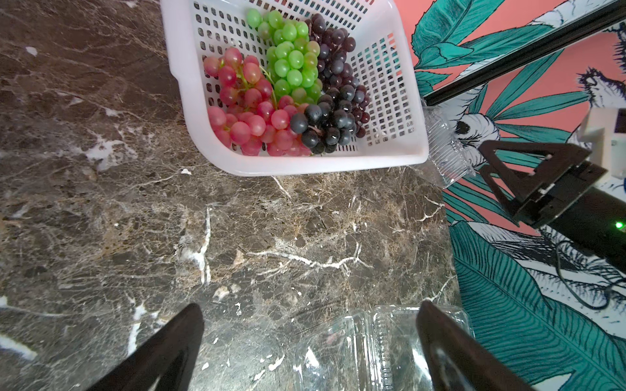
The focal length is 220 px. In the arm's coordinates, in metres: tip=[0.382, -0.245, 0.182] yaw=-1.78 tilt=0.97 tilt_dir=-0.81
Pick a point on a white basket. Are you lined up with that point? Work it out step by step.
White basket: pixel (207, 26)
Going straight down, the gripper lands at: (203, 282)
Error right in the picture ~ -0.032 m
Error up in the picture ~ 0.266 m
Picture right, in the arm's axes = (cos(yaw), sin(yaw)) = (cos(-1.78), sin(-1.78)) = (-0.208, -0.978)
Picture up, in the arm's axes = (-sin(yaw), cos(yaw)) = (0.978, -0.208)
Move = error right * picture right + error up * picture up = -0.032 * (-0.208, -0.978) + 0.266 * (0.978, -0.208) = (0.267, -0.024) m
Goal = tip + move = (0.382, -0.245) + (0.267, -0.024) = (0.649, -0.269) m
Length of the move = sqrt(0.267**2 + (-0.024)**2) = 0.268 m
Lined up (within 0.02 m)? 0.268 >= 0.02, so no
